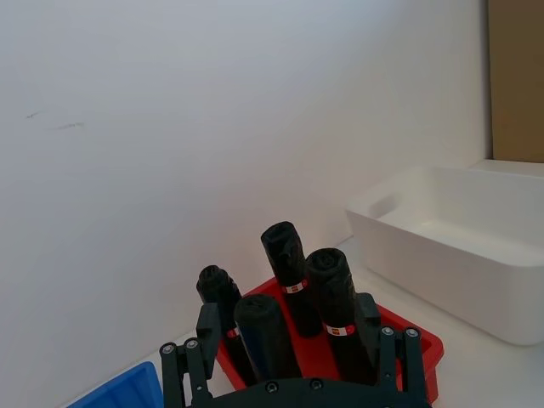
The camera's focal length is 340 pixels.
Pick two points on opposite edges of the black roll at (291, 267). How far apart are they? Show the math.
True size ~ 15.9 cm
Edge pixels: (274, 224), (317, 334)
Size in pixels = sqrt((317 - 274)**2 + (334 - 224)**2) = 118 px
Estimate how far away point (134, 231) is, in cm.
47.1
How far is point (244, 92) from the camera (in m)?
0.515
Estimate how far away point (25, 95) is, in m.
0.389
